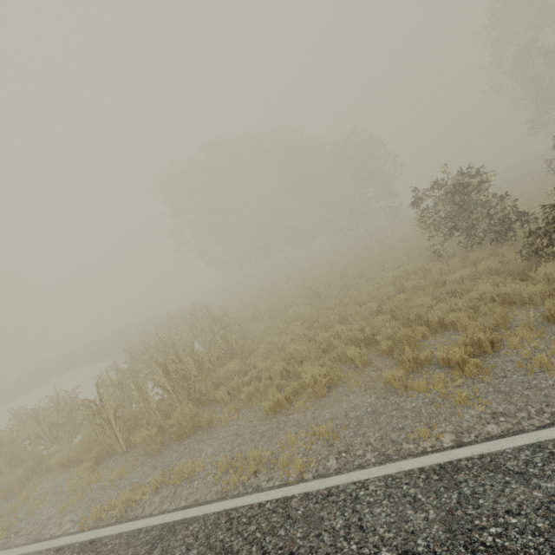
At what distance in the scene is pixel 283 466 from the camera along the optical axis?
4.62m

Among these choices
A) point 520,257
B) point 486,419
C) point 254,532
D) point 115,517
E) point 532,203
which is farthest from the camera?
point 532,203

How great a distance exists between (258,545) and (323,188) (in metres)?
34.4

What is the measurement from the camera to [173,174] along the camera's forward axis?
33.2 m

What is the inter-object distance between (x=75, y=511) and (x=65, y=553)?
1.44 meters

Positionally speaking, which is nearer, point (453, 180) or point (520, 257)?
point (520, 257)

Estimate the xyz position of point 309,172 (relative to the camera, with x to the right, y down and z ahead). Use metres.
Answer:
(3.49, -11.61, 30.58)

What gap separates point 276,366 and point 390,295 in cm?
540

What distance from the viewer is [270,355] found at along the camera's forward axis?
927 cm

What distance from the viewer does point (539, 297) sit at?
6.59 meters

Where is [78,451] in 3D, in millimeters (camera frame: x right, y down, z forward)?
(-5404, 4721, 7535)

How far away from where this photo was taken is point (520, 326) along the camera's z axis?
546 cm

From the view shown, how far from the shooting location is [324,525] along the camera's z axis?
3.33 m

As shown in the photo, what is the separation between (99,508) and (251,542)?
365 centimetres

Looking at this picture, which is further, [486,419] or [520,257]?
[520,257]

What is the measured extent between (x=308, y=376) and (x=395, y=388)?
5.74 ft

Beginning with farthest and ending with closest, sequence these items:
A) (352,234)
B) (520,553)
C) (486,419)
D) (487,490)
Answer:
(352,234) > (486,419) > (487,490) > (520,553)

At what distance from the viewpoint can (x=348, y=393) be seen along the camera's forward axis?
233 inches

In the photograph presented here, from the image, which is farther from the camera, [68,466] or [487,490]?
[68,466]

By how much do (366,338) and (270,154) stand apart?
31.0 metres

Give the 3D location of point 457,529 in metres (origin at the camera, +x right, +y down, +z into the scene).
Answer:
(1.81, 2.53, 2.79)
